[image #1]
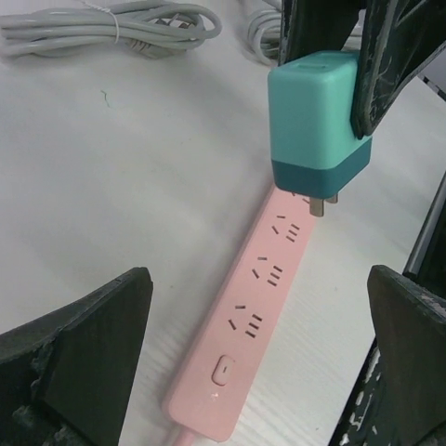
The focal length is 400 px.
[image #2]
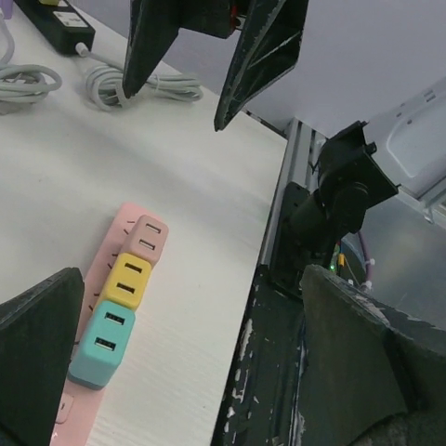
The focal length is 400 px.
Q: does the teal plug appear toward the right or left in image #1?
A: right
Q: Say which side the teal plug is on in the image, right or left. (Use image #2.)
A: left
